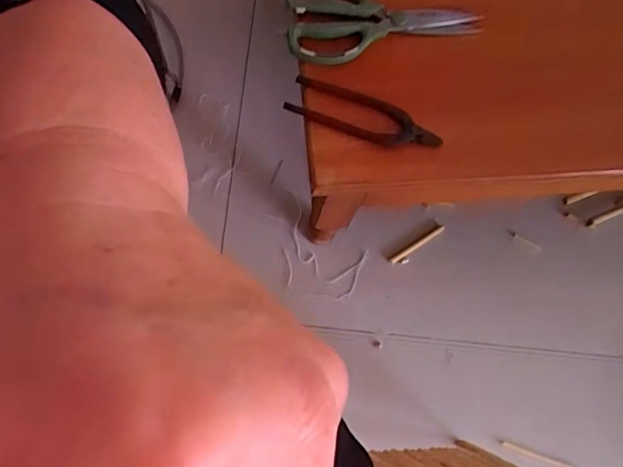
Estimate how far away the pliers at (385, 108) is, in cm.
50.2
